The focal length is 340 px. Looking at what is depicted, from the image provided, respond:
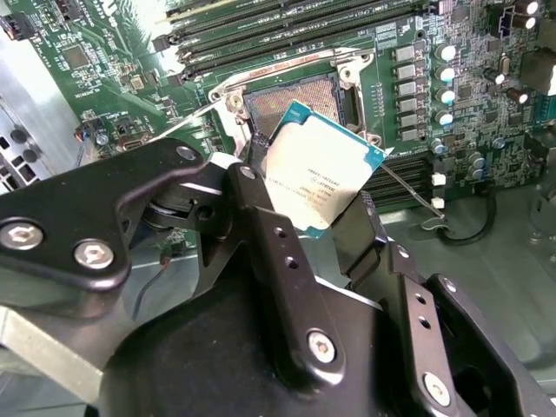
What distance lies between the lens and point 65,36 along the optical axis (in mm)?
199

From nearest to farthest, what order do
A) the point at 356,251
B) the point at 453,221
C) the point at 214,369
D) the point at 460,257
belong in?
the point at 214,369, the point at 356,251, the point at 460,257, the point at 453,221

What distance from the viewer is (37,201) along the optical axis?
2.57 inches

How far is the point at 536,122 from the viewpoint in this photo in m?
0.221

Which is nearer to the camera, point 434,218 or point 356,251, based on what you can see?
point 356,251

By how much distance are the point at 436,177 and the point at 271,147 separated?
0.140 metres

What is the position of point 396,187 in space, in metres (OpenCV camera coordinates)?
(0.087, -0.014, 0.250)

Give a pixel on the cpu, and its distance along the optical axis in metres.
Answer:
(323, 174), 0.144 metres

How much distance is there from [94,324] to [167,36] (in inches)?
6.65

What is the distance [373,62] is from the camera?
0.203 m

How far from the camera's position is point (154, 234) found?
0.100 metres

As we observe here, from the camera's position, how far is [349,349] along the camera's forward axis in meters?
0.074

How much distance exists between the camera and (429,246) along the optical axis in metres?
0.237

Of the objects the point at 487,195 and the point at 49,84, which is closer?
the point at 49,84

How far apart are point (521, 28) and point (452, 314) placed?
0.547ft

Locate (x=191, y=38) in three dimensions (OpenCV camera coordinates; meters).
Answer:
(-0.049, -0.096, 0.194)

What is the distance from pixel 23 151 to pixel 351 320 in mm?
278

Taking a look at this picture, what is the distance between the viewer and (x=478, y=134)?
0.228 meters
